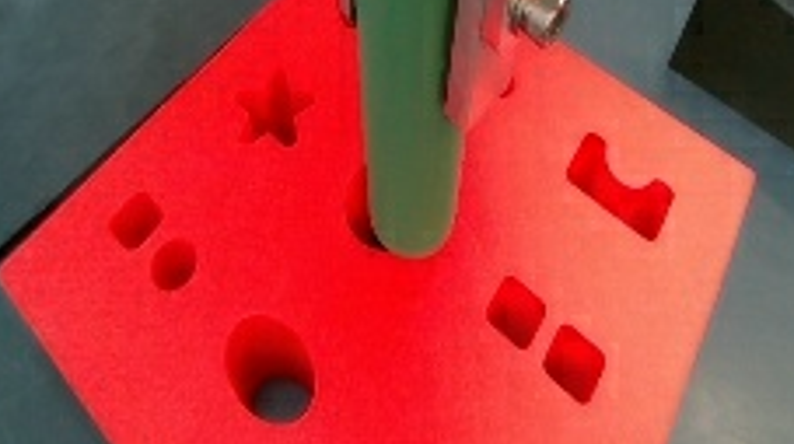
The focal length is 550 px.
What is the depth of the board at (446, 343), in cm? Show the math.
Actual size ≈ 24.2 cm
Edges: (79, 190), (666, 435)
Apparent size = sqrt((666 - 79)^2 + (435 - 190)^2) = 636 px
Depth = focal length * actual size / apparent size = 550 * 24.2 / 636 = 20.9 cm
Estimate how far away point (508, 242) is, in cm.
22.3
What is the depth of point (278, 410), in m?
0.238
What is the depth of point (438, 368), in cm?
19.9
